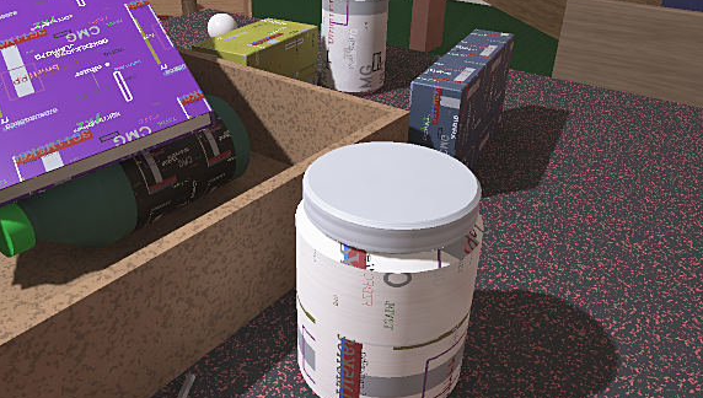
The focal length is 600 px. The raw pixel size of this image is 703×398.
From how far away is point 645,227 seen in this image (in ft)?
1.445

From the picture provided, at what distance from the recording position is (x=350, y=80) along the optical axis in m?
0.643

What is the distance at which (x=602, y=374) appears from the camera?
0.315m

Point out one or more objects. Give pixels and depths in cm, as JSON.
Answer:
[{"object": "jar", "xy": [385, 277], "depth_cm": 23.7}, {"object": "book", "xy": [27, 64], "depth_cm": 37.4}, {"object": "ball", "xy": [220, 25], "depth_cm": 78.8}]

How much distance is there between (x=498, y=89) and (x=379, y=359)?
34.7 cm

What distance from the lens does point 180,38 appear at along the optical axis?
2.726 ft

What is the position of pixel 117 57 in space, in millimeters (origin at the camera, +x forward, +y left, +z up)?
(383, 150, 91)

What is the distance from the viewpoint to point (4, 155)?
0.336m

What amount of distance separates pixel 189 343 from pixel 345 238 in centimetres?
11.7

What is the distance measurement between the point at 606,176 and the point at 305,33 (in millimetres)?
318

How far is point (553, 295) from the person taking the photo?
0.370m

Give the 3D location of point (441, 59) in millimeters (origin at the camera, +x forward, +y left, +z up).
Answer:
(474, -71, 110)

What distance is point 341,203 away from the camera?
9.51 inches

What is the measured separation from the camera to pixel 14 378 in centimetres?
22.4

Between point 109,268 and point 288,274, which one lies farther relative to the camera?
point 288,274

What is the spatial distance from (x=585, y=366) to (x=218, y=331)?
19.4 cm
